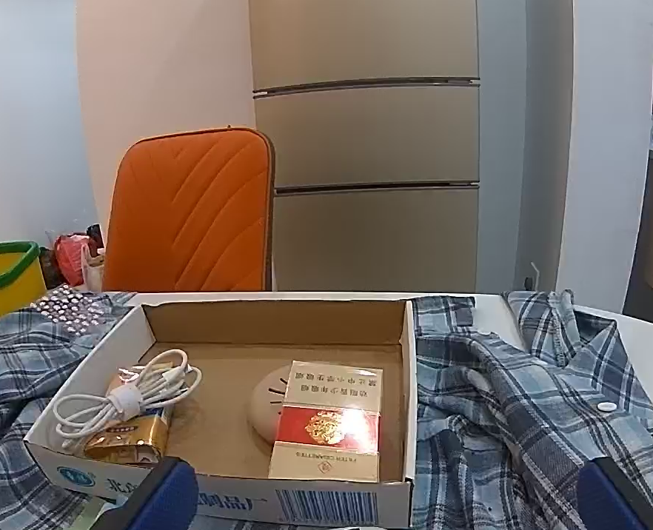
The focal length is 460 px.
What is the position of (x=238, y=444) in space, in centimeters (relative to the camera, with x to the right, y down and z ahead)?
(-6.0, 11.4, 27.5)

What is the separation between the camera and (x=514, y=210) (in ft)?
5.070

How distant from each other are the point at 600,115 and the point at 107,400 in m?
1.181

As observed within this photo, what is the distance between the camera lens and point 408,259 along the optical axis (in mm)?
1110

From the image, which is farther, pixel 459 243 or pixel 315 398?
pixel 459 243

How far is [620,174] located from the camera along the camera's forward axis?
100.1 cm

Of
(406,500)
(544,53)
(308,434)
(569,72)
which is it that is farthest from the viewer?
(544,53)

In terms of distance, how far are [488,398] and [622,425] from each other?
0.087m

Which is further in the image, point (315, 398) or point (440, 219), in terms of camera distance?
point (440, 219)

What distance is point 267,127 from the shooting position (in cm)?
105.1

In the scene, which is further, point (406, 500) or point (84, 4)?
point (84, 4)

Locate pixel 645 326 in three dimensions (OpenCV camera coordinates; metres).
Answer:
(0.305, 0.051, 0.356)

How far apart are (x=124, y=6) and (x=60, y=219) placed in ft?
6.607

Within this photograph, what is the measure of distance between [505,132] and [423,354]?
1.346 m

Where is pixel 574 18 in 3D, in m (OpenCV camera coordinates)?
(0.577, -0.640, 0.889)

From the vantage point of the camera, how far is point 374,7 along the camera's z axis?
90.9cm

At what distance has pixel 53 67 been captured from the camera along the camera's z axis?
8.743 ft

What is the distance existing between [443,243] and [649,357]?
2.555 ft

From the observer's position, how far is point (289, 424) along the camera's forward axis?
0.768 ft

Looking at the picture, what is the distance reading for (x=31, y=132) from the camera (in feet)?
8.547

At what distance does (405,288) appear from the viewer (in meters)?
1.141

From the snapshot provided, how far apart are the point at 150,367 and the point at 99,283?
249.3cm

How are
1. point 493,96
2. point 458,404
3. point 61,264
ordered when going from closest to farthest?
point 458,404
point 493,96
point 61,264
